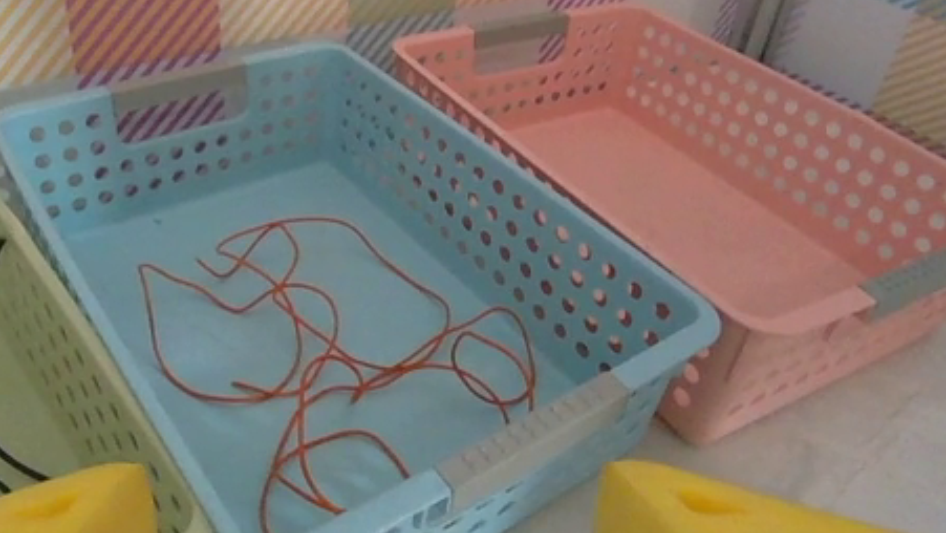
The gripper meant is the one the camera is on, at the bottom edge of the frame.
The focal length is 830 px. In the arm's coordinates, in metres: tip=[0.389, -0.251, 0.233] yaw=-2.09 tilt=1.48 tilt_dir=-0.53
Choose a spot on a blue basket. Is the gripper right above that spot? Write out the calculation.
Blue basket: pixel (317, 135)
Spot straight below the gripper: below the picture
Error right in the picture ≈ -0.018 m
Error up in the picture ≈ 0.407 m
Picture right, in the arm's axes = (cos(yaw), sin(yaw)) = (cos(-2.09), sin(-2.09)) = (-0.496, -0.868)
Picture up, in the arm's axes = (-sin(yaw), cos(yaw)) = (0.868, -0.496)
Move = error right × picture right + error up × picture up = -0.018 × (-0.496, -0.868) + 0.407 × (0.868, -0.496) = (0.362, -0.186) m
Goal = tip + move = (0.389, -0.251) + (0.362, -0.186) = (0.751, -0.437) m
Distance to move = √(0.362² + (-0.186)²) = 0.407 m
Lined up (within 0.02 m)? 0.407 ≥ 0.02, so no
